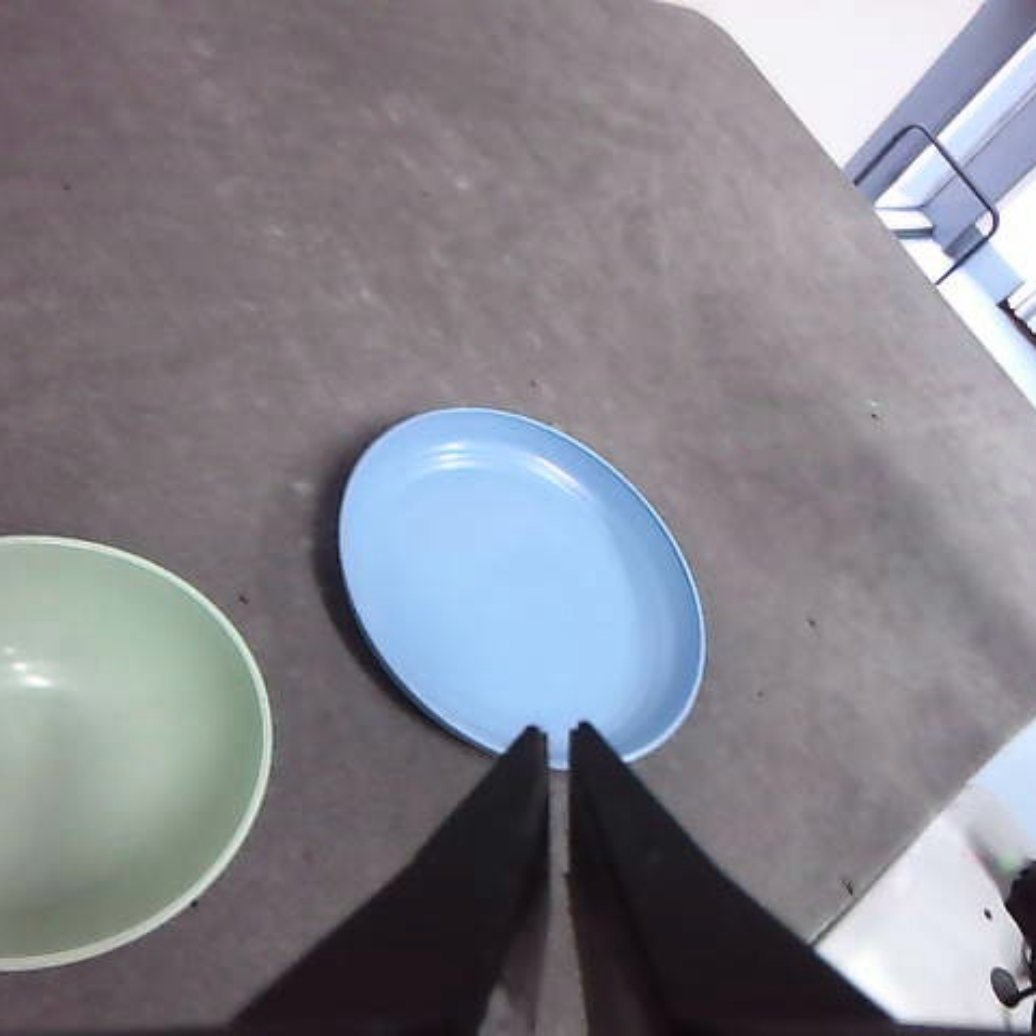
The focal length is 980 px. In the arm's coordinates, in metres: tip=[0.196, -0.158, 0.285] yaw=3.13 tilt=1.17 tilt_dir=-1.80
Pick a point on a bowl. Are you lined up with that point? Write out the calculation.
Bowl: at (42, 741)
Going straight down, the gripper lands: below the image
Error right in the image ≈ -0.074 m
Error up in the image ≈ 0.119 m
Image right, in the arm's axes = (cos(yaw), sin(yaw)) = (cos(3.13), sin(3.13)) = (-1.000, 0.012)
Image up, in the arm's axes = (-sin(yaw), cos(yaw)) = (-0.012, -1.000)
Move = error right * image right + error up * image up = -0.074 * (-1.000, 0.012) + 0.119 * (-0.012, -1.000) = (0.073, -0.120) m
New position = tip + move = (0.196, -0.158) + (0.073, -0.120) = (0.269, -0.278) m
Length of the move = sqrt(0.073^2 + (-0.120)^2) = 0.140 m
Lined up (within 0.02 m)? 0.140 >= 0.02, so no
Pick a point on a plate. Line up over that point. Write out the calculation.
Plate: at (521, 577)
Going straight down, the gripper lands: below the image
Error right in the image ≈ 0.104 m
Error up in the image ≈ 0.256 m
Image right, in the arm's axes = (cos(yaw), sin(yaw)) = (cos(3.13), sin(3.13)) = (-1.000, 0.012)
Image up, in the arm's axes = (-sin(yaw), cos(yaw)) = (-0.012, -1.000)
Move = error right * image right + error up * image up = 0.104 * (-1.000, 0.012) + 0.256 * (-0.012, -1.000) = (-0.107, -0.255) m
New position = tip + move = (0.196, -0.158) + (-0.107, -0.255) = (0.089, -0.413) m
Length of the move = sqrt((-0.107)^2 + (-0.255)^2) = 0.277 m
Lined up to begin with (within 0.02 m)? 0.277 >= 0.02, so no
